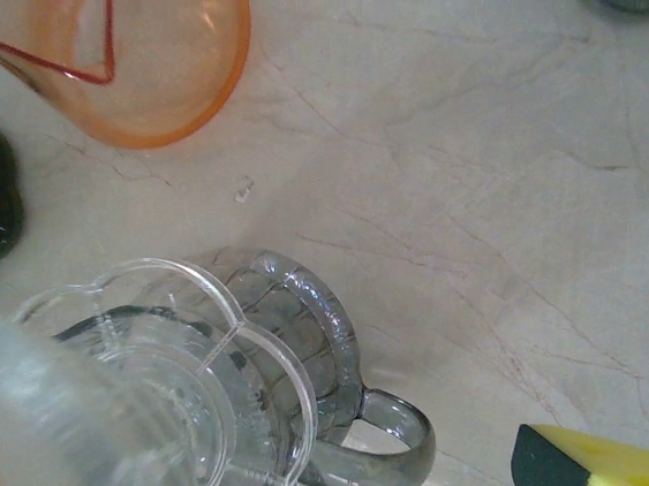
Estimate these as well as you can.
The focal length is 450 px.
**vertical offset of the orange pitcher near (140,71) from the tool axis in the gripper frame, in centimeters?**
It's 6.6 centimeters up in the gripper's frame.

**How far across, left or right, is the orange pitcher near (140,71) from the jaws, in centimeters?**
My estimate is 8.6 centimeters to the left.

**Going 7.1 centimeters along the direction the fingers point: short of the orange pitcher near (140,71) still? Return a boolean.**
true

